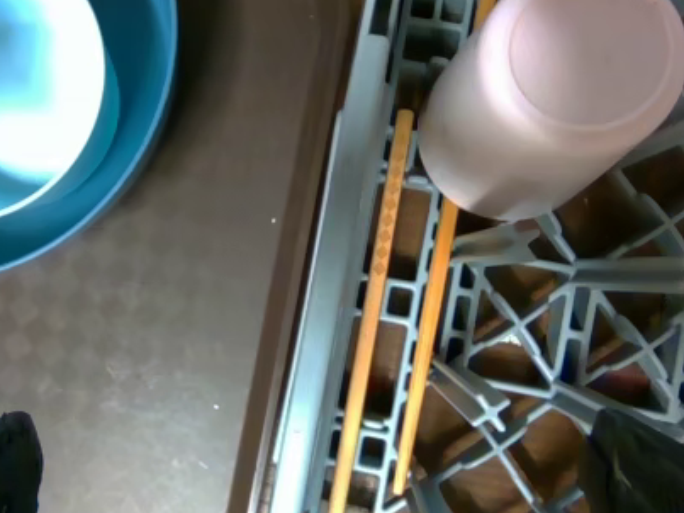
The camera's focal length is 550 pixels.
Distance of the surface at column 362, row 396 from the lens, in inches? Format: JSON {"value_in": 9.3}
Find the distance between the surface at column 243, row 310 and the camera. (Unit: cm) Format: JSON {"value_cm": 25.8}
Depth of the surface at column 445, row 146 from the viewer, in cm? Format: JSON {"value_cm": 20.5}
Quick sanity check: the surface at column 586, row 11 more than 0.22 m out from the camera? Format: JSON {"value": false}
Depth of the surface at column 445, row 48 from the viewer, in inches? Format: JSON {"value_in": 9.9}
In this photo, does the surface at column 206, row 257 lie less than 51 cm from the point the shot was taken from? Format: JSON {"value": true}
